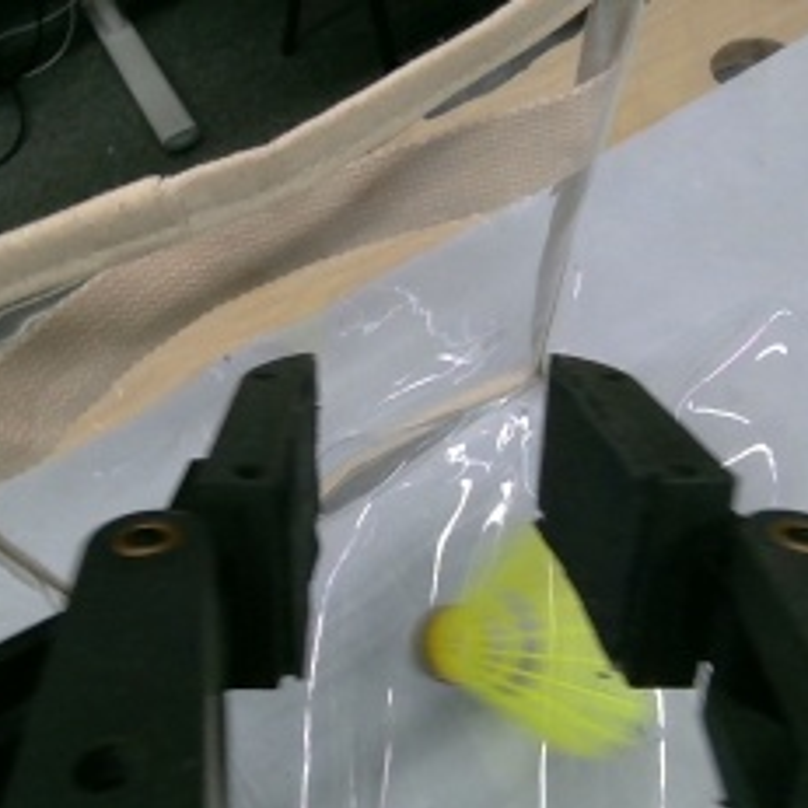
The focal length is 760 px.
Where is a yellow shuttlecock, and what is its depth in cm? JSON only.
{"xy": [512, 648], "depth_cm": 28.4}
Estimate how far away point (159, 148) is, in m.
1.377
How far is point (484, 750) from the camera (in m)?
0.271
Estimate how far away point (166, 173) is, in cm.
134.9
